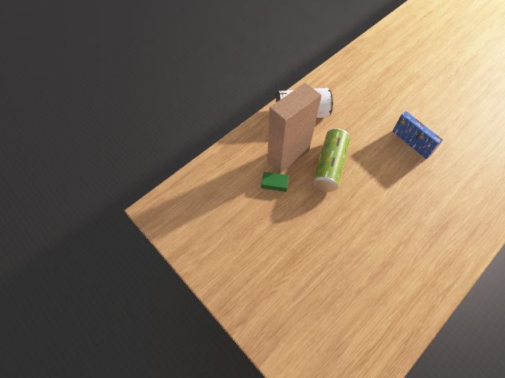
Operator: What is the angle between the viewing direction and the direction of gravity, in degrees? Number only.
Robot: 28
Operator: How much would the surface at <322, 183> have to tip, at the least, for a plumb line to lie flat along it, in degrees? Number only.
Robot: 2
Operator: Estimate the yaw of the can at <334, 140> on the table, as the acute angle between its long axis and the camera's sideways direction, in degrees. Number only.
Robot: 71
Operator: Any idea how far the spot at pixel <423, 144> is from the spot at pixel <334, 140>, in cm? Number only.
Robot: 19.7
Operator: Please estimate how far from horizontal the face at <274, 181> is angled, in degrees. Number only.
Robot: 1
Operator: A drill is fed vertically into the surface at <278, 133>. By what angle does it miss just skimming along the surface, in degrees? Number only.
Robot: 0
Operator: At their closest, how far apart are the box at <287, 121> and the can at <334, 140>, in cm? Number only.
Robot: 2.6
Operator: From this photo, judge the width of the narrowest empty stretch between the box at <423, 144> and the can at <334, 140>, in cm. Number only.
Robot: 11.6
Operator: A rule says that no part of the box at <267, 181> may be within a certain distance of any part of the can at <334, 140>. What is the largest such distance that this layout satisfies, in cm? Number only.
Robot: 5.0
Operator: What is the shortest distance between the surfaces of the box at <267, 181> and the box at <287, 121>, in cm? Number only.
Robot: 0.9
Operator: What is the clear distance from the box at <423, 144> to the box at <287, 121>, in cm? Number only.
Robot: 20.2
